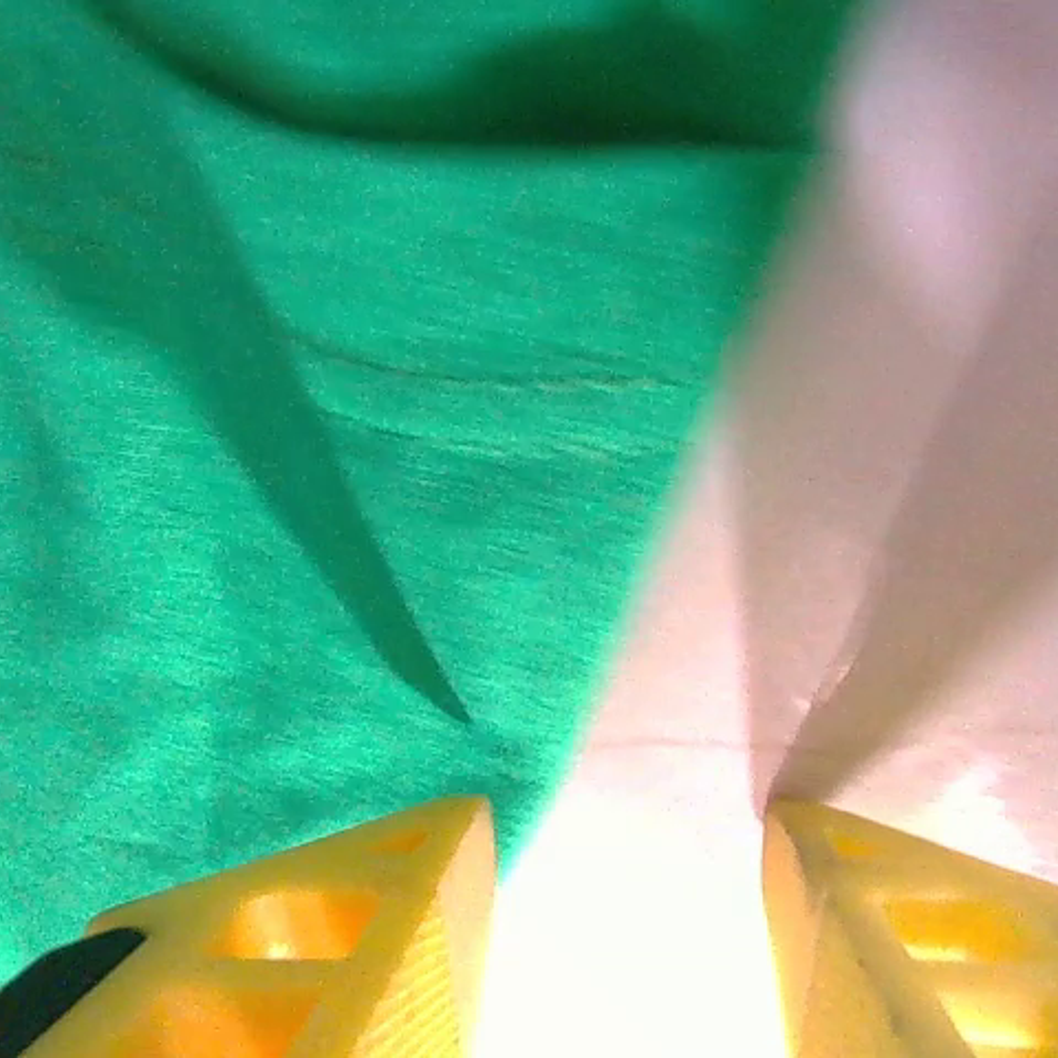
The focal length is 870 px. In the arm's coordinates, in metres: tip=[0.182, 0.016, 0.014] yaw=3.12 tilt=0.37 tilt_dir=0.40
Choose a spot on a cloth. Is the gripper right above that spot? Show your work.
Cloth: at (329, 309)
Spot straight below the gripper: (650, 799)
Gap right in the picture ~ -0.027 m
Gap up in the picture ~ 0.055 m
Picture right, in the arm's axes = (cos(yaw), sin(yaw)) = (cos(3.12), sin(3.12)) = (-1.000, 0.022)
Picture up, in the arm's axes = (-sin(yaw), cos(yaw)) = (-0.022, -1.000)
Move = gap right * picture right + gap up * picture up = -0.027 * (-1.000, 0.022) + 0.055 * (-0.022, -1.000) = (0.026, -0.056) m
New position = tip + move = (0.182, 0.016) + (0.026, -0.056) = (0.208, -0.040) m
Distance to move = sqrt(0.026**2 + (-0.056)**2) = 0.062 m
Lined up (within 0.02 m)? 0.062 >= 0.02, so no
